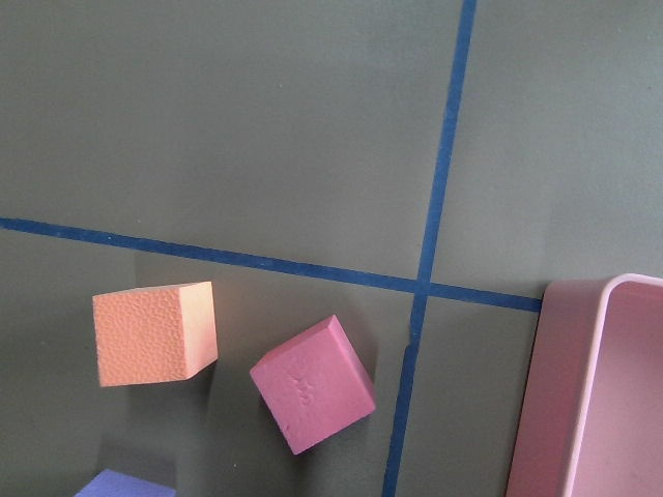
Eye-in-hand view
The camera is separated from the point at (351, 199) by 36.4 centimetres.
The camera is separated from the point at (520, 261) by 35.6 centimetres.
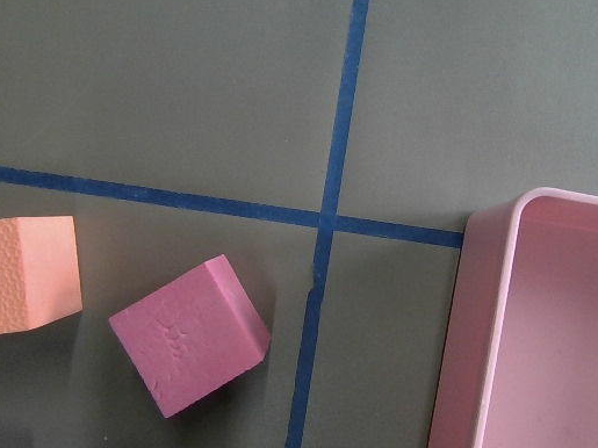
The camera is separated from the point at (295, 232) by 34.5 centimetres.
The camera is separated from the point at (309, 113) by 34.2 centimetres.
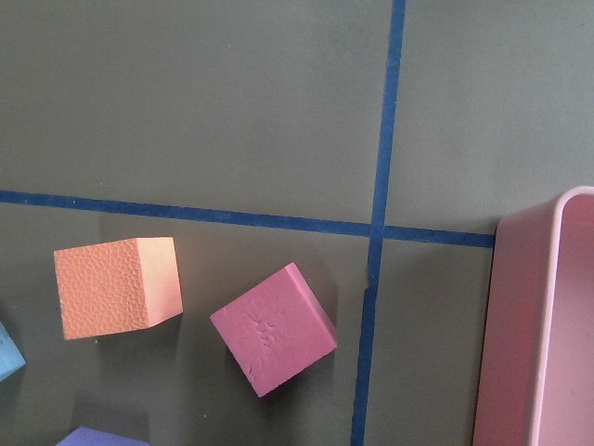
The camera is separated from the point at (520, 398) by 24.3 centimetres.
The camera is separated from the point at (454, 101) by 32.9 centimetres.
